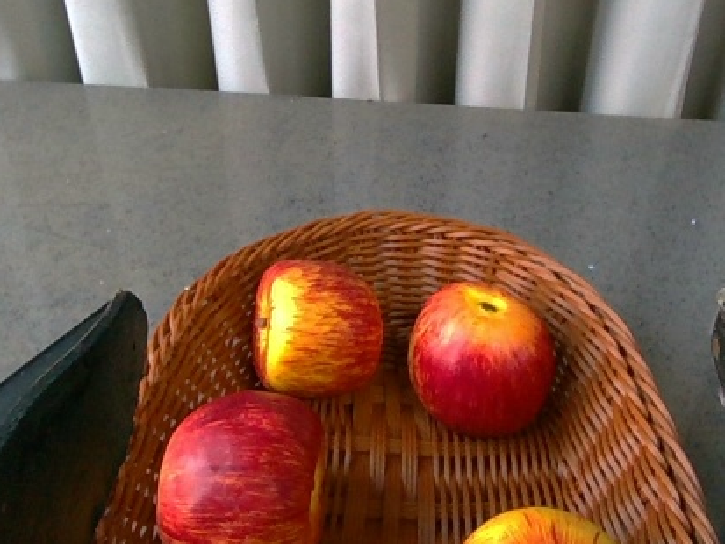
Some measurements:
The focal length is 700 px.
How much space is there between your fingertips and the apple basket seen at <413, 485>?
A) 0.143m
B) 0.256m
B) 0.256m
